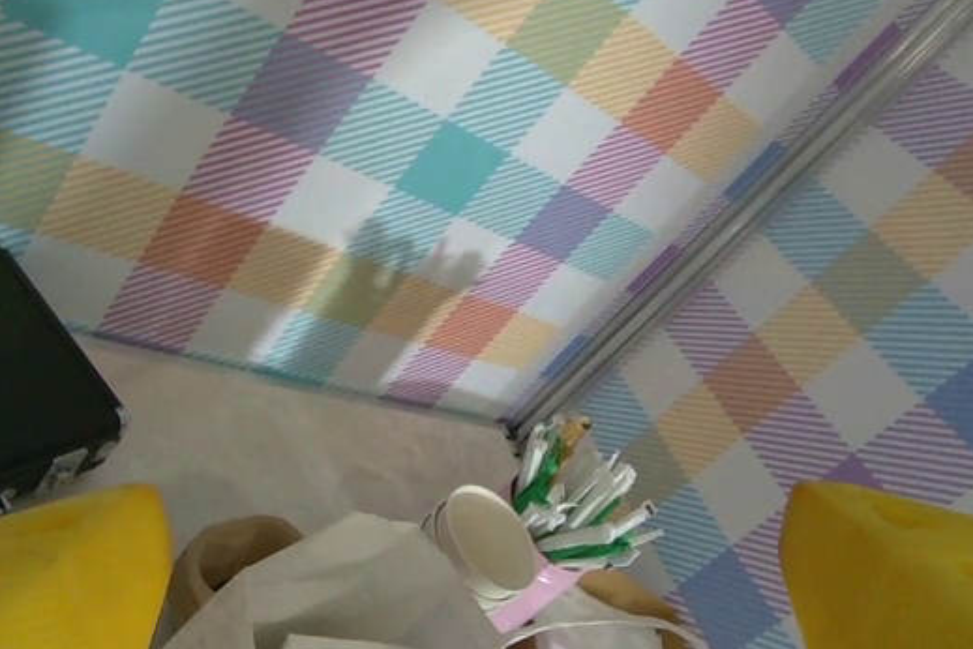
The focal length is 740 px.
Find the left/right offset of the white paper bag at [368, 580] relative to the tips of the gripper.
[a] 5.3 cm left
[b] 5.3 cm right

[a]

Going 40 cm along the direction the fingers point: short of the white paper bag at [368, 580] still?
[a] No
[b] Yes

[a]

